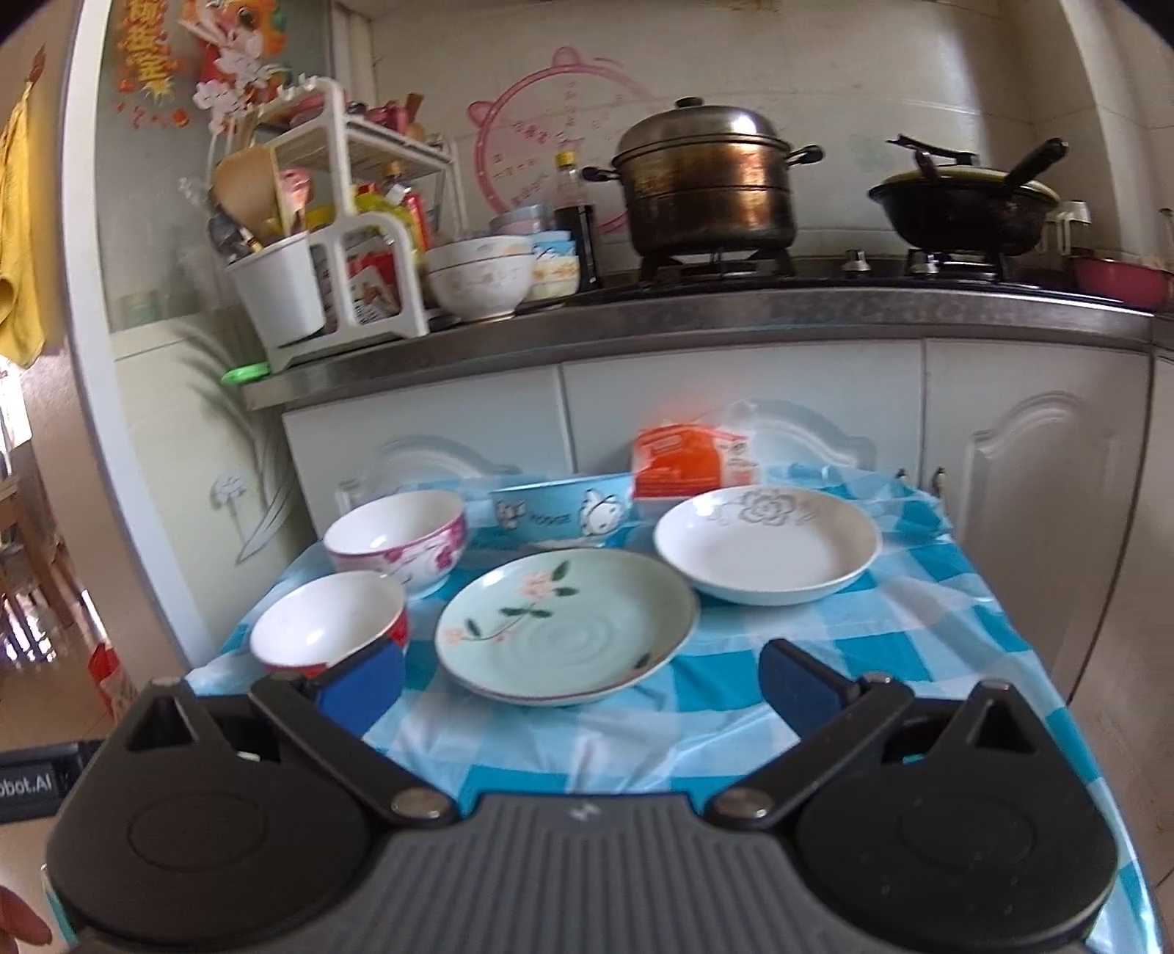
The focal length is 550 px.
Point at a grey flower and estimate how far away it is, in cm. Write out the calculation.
Position in the image: (767, 506)
Endpoints: (741, 504), (795, 510)
Span in pixels = √((795 − 741)² + (510 − 504)²) = 54 px
True span ≈ 5.0 cm
Distance = focal length × true span / span in pixels = 550 × 5.0 / 54 = 50.9 cm
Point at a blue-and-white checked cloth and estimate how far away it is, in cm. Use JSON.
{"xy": [844, 646], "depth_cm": 31.6}
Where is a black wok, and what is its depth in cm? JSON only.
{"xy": [962, 205], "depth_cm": 51.7}
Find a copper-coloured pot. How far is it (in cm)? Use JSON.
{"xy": [705, 183], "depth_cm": 59.6}
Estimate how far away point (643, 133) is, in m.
0.611
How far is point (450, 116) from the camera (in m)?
0.895
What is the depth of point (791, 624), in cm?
34.8
